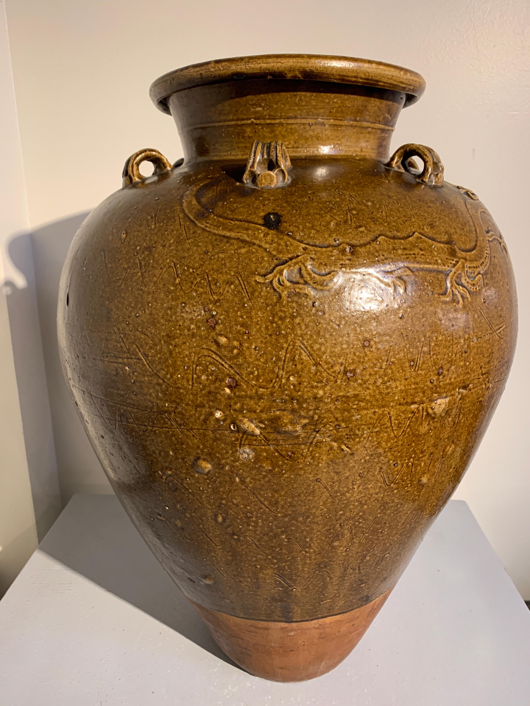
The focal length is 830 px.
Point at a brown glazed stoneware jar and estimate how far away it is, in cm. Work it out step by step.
Position in the image: (287, 347)
Opposite edges: (278, 678), (291, 55)
Apparent span = √((291 − 278)² + (678 − 55)²) = 623 px
Real span ≈ 57.9 cm
Depth = focal length × real span / apparent span = 830 × 57.9 / 623 = 77.1 cm
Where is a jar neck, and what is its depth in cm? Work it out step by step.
Position in the image: (285, 119)
Opposite edges: (174, 119), (397, 117)
Apparent span = √((397 − 174)² + (119 − 117)²) = 223 px
Real span ≈ 21.7 cm
Depth = focal length × real span / apparent span = 830 × 21.7 / 223 = 80.8 cm
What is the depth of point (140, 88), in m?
1.169
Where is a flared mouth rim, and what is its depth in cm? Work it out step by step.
Position in the image: (289, 73)
Opposite edges: (151, 85), (423, 77)
Apparent span = √((423 − 151)² + (85 − 77)²) = 272 px
Real span ≈ 25.2 cm
Depth = focal length × real span / apparent span = 830 × 25.2 / 272 = 76.9 cm
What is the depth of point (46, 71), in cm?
116.9
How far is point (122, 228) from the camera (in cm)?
78.4
